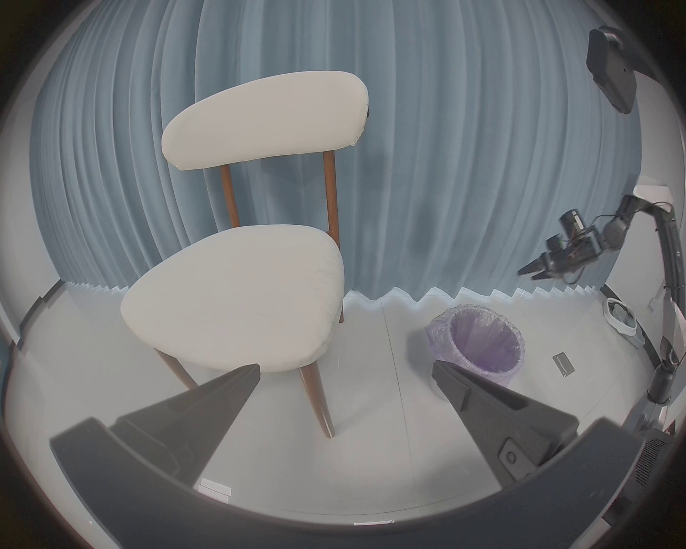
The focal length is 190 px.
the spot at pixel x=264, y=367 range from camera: 0.190 meters.
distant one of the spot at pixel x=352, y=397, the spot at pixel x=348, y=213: The spot at pixel x=348, y=213.
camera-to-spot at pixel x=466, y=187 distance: 0.587 meters.
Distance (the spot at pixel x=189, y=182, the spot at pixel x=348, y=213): 0.595 meters.
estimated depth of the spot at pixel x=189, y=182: 0.492 meters.
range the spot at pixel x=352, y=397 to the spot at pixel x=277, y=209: 0.666 meters.
